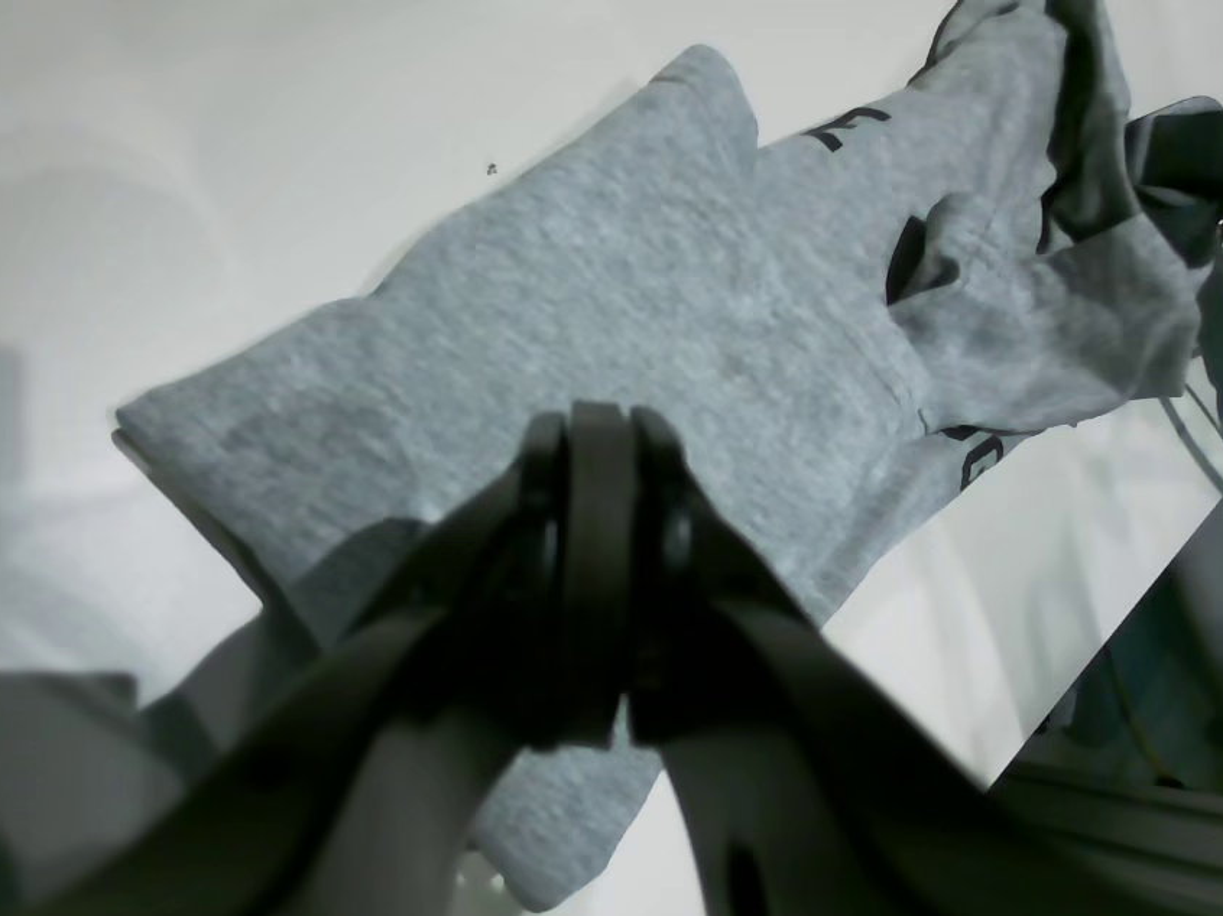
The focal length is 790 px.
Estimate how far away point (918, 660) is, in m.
0.334
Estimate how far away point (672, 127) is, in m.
0.268
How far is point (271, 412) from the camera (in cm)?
21.0
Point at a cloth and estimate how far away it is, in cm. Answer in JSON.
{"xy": [886, 291], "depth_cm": 32.2}
